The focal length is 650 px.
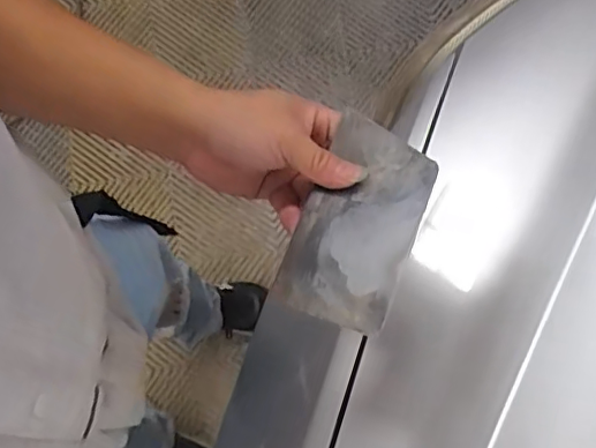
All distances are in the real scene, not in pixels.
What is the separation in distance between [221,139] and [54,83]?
0.10 m

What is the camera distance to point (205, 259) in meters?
1.39

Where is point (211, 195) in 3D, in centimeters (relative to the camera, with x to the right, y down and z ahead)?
(-18.1, -6.0, 139.7)

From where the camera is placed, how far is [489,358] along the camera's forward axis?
0.48 metres

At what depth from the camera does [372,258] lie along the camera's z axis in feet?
1.28

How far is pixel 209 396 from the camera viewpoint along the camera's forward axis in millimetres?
1320

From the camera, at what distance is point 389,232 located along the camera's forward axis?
392 millimetres

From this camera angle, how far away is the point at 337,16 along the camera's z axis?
1431mm

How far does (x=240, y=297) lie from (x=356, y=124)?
0.96 m

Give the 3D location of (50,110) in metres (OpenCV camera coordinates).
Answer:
(-0.152, -0.070, 0.417)

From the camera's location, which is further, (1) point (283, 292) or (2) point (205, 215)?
(2) point (205, 215)

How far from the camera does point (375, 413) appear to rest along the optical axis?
19.27 inches

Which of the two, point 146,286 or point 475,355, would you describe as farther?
point 146,286

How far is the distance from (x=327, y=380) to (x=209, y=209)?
2.967 ft

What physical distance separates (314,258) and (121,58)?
166 mm

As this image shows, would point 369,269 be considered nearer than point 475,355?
Yes

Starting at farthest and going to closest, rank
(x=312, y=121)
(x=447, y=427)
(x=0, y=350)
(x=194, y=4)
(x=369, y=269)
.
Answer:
1. (x=194, y=4)
2. (x=447, y=427)
3. (x=312, y=121)
4. (x=369, y=269)
5. (x=0, y=350)

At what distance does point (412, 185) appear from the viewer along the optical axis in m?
0.40

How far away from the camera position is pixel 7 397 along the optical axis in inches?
12.52

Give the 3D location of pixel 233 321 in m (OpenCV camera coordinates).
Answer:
(-0.130, 0.198, 1.344)

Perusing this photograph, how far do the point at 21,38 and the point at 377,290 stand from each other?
0.25 meters

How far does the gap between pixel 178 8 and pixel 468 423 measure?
1263mm

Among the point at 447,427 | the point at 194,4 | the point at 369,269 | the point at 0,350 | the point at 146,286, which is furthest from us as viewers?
the point at 194,4
